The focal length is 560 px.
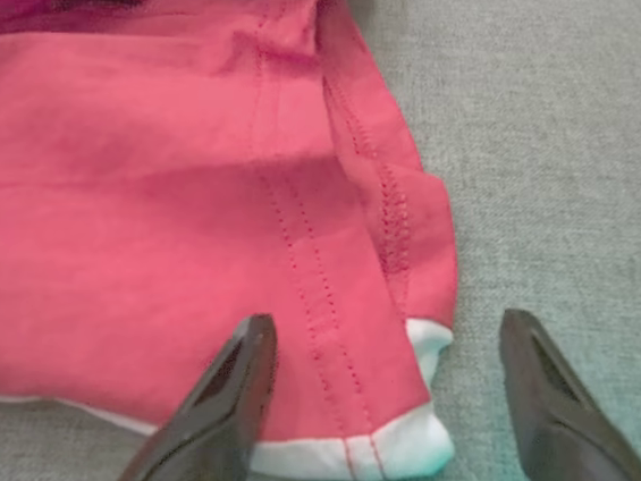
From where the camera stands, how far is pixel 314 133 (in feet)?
0.430

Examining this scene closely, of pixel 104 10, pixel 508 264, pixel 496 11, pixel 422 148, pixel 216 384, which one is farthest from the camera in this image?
pixel 496 11

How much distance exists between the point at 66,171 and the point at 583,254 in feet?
0.402

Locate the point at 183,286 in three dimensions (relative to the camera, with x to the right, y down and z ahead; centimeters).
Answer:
(-2.8, 1.0, 11.7)

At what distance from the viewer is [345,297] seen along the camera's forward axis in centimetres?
11.2

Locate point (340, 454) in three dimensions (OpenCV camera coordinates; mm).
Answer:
(4, 38, 96)

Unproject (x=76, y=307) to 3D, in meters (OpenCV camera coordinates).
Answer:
(-0.047, 0.013, 0.112)

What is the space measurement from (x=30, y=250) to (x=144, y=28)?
8.2 cm

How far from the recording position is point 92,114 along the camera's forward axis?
0.462 ft

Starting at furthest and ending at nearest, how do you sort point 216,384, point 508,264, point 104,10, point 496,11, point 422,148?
point 496,11, point 104,10, point 422,148, point 508,264, point 216,384

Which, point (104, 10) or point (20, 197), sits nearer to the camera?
point (20, 197)

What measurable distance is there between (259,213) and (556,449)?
0.076 meters

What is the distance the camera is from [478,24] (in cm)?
20.0

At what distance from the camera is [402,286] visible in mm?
117

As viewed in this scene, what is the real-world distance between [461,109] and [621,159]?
47 millimetres

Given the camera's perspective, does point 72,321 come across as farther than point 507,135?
No

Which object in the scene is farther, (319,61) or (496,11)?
(496,11)

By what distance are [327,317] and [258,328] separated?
0.015m

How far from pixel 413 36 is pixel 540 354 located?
5.24 inches

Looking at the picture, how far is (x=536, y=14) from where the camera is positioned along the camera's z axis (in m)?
0.208

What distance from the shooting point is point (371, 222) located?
0.124 metres

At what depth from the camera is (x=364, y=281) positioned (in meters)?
0.114

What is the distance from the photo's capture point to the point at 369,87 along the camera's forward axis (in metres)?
0.162
